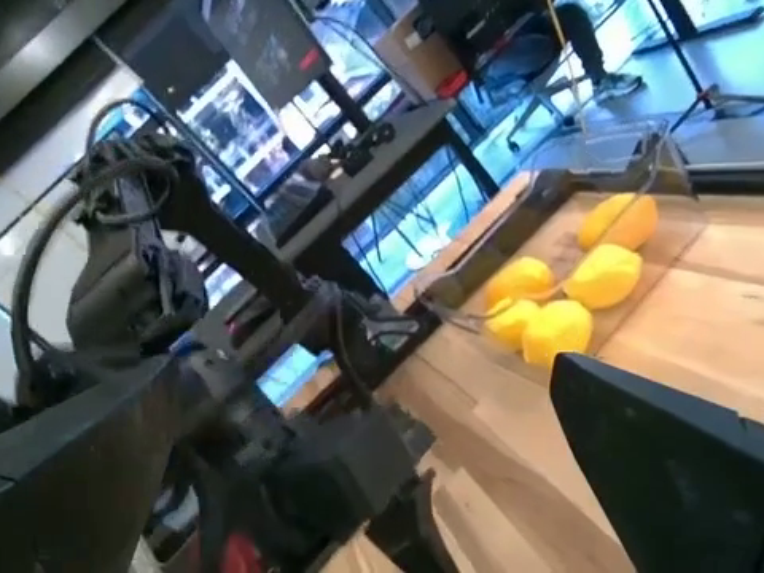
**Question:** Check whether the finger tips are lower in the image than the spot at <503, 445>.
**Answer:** Nope.

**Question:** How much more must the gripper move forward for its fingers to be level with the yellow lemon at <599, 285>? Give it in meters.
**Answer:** 0.349 meters in the pointing direction.

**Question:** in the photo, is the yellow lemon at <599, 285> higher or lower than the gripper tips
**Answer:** In the photo, the yellow lemon at <599, 285> appears higher than the gripper tips.

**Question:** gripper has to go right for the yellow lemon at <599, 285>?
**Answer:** Yep

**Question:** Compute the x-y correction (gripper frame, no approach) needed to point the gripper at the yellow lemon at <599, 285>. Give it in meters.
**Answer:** Move the gripper 0.238 meters to the right and 0.110 meters down.

